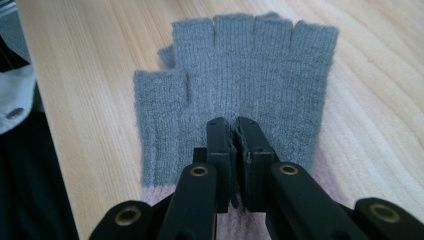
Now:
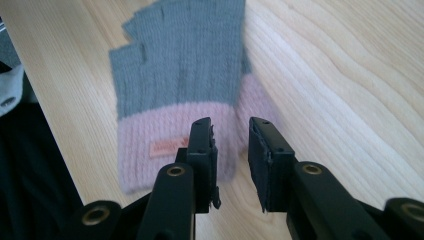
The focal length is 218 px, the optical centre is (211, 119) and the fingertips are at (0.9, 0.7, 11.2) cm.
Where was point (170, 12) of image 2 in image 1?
[226, 32]
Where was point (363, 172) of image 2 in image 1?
out of view
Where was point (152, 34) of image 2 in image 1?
[197, 61]
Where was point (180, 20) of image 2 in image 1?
[239, 48]
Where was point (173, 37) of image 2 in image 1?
[228, 74]
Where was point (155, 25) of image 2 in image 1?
[202, 48]
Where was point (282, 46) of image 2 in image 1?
[355, 110]
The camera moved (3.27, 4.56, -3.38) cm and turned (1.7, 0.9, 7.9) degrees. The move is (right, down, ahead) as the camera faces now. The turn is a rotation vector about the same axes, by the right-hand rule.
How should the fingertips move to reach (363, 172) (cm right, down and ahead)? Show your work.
In image 1: out of view, so can't triangulate
Estimated depth ≈ 15.1 cm
Right of the camera = (x - centre x) × depth / focal length = (363 - 211) × 15.1 / 218 = 10.5 cm
Down from the camera = (y - centre y) × depth / focal length = (172 - 119) × 15.1 / 218 = 3.7 cm
From the fingertips = (right, down, depth) - fingertips = (10.5, 3.7, 15.1) - (0.9, 0.7, 11.2) = (9.6, 3.0, 3.9) cm
Between the fingers? no
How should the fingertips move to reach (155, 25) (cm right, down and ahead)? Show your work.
In image 1: (202, 48)
Lens distortion: small
Without the rotation = (202, 48) rotated by (-1.7, -0.9, -7.9) degrees = (190, 57)
Disparity in x = 190 - 155 = 35 px
Pixels from centre = 190 - 211 = -21 px
Depth = (focal length × move right - pixels from centre × move ahead) / disparity = (218 × 3.27 - (-21) × (-3.38)) / 35 = (712.86 - 70.98) / 35 = 641.88 / 35 = 18.3 cm
Right of the camera = (x - centre x) × depth / focal length = (155 - 211) × 18.3 / 218 = -4.7 cm
Down from the camera = (y - centre y) × depth / focal length = (25 - 119) × 18.3 / 218 = -7.9 cm
From the fingertips = (right, down, depth) - fingertips = (-4.7, -7.9, 18.3) - (0.9, 0.7, 11.2) = (-5.6, -8.6, 7.1) cm
Between the fingers? no
